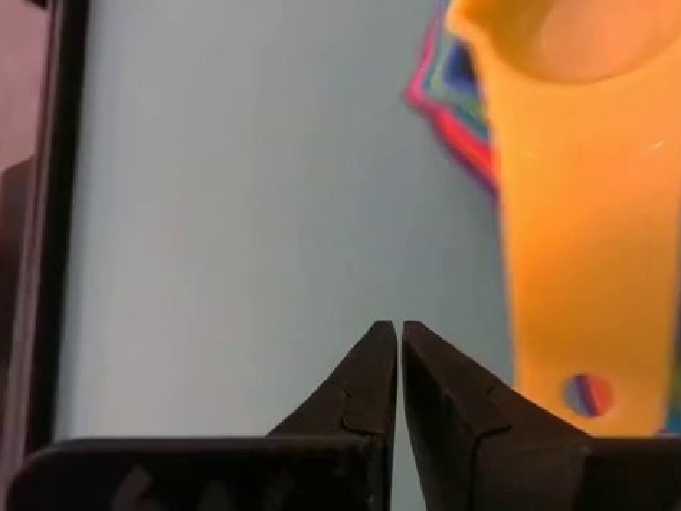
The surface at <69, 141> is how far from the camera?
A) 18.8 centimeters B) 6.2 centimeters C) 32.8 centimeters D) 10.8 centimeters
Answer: C) 32.8 centimeters
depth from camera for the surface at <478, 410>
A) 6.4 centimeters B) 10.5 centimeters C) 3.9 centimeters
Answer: A) 6.4 centimeters
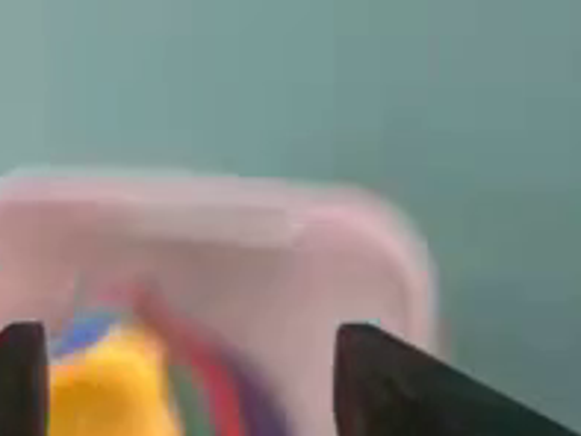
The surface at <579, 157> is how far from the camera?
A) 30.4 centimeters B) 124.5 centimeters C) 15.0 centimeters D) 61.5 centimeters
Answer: A) 30.4 centimeters
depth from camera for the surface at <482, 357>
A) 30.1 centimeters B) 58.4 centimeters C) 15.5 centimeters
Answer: A) 30.1 centimeters
